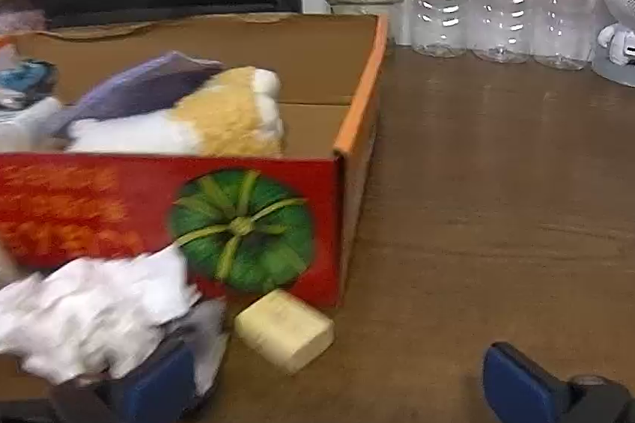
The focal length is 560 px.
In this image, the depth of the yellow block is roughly 208 mm.
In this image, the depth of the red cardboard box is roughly 214 mm.
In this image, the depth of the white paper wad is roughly 191 mm.
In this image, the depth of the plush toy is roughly 272 mm.
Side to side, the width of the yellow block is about 35 mm.
